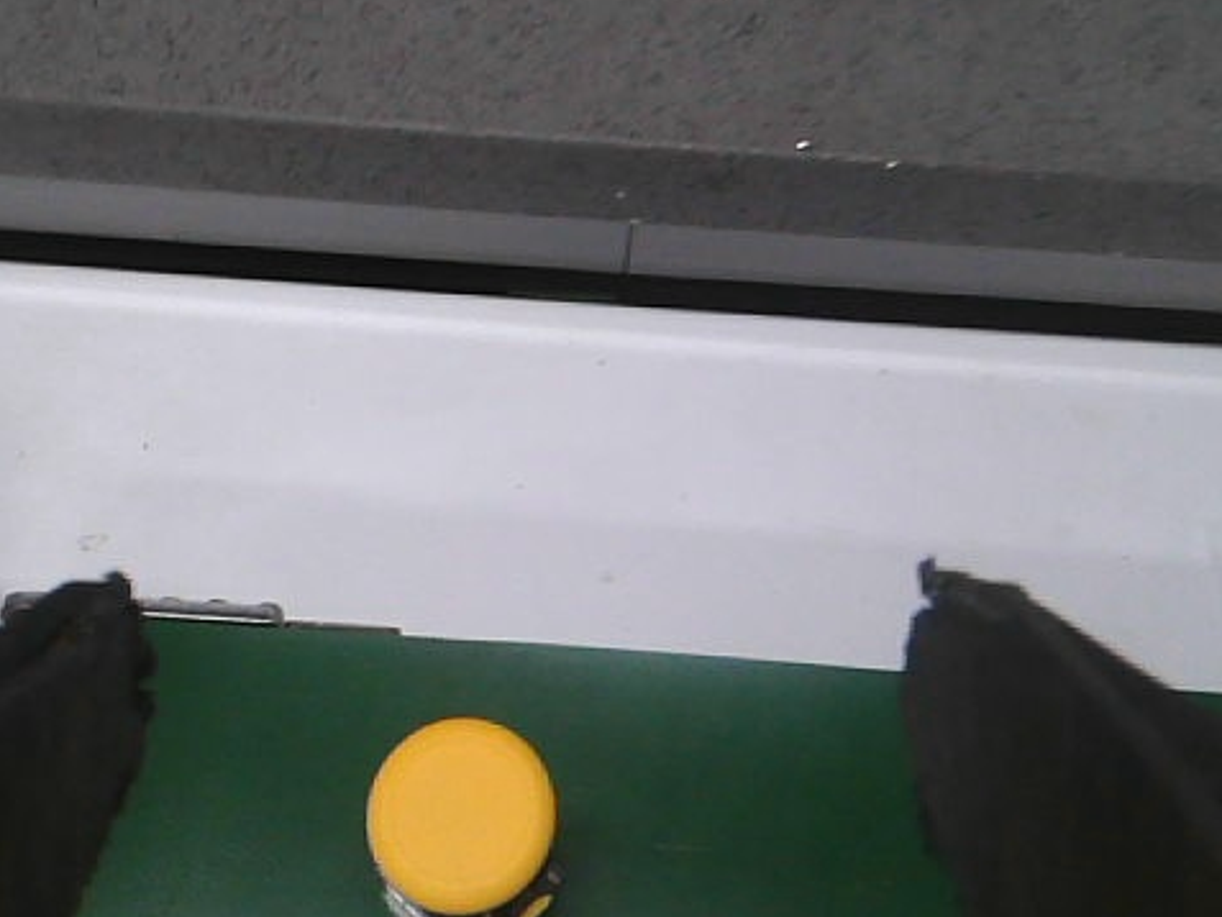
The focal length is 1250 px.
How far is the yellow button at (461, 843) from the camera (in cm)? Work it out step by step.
Real span: about 3.9 cm
Opposite edges: (461, 718), (461, 913)
Span in the image = 913 - 718 = 195 px
Depth = focal length * real span / span in the image = 1250 * 3.9 / 195 = 25.0 cm
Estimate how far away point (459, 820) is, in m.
0.264
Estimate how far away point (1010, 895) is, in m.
0.092
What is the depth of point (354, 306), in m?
0.497
